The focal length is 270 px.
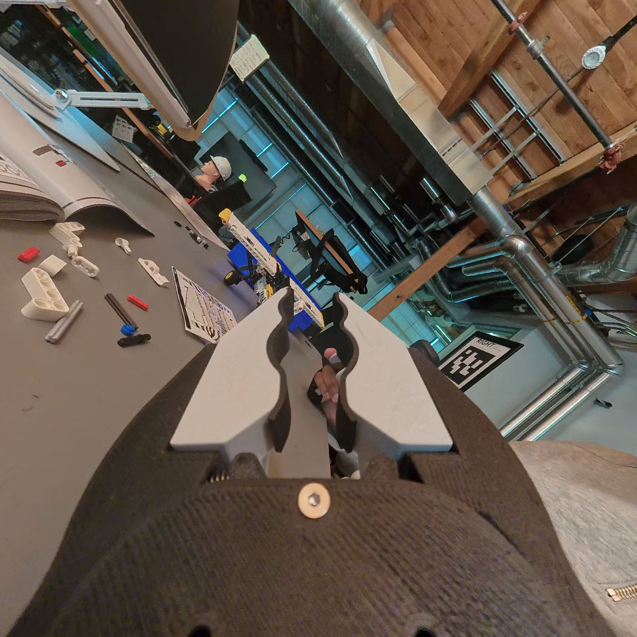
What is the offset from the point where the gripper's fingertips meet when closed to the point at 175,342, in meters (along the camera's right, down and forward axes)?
(-0.116, 0.034, 0.063)

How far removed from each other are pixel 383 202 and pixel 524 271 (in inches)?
108.07

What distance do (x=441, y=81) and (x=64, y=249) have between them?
4069mm

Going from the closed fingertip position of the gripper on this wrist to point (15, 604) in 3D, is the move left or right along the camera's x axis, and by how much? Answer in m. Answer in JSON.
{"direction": "left", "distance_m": 0.076}

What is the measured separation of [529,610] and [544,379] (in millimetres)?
3927

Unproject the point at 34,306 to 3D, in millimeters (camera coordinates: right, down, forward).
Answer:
(-132, -5, 124)

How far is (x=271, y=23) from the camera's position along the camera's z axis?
406.9cm

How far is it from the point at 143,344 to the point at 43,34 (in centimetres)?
478.5

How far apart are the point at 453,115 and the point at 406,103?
90.0 centimetres

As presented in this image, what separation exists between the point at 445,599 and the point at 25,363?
15.8 centimetres

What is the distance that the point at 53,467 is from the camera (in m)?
0.093

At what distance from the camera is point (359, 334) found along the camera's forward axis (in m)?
0.101

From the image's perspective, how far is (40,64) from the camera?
3106 millimetres

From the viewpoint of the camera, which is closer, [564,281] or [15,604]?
[15,604]

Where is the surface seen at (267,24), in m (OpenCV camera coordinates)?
(-0.805, -4.616, 4.195)

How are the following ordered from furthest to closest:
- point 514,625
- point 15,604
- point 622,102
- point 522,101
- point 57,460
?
point 522,101 > point 622,102 > point 57,460 > point 15,604 > point 514,625

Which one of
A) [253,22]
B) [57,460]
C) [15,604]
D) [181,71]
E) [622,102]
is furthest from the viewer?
[253,22]

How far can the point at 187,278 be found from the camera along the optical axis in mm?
348

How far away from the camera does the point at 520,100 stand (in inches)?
97.02

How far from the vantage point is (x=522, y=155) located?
279.5 centimetres

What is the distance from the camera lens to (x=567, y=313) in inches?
97.53

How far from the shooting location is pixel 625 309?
272.3 cm

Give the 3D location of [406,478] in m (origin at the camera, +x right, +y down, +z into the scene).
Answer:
(0.021, 0.038, 0.064)

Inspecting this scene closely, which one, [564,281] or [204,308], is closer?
[204,308]

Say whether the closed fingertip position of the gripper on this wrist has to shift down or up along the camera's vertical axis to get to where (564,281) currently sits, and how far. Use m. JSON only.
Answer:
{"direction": "up", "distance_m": 0.336}

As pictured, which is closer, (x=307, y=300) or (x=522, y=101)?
(x=307, y=300)

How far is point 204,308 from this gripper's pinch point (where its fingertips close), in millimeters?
205
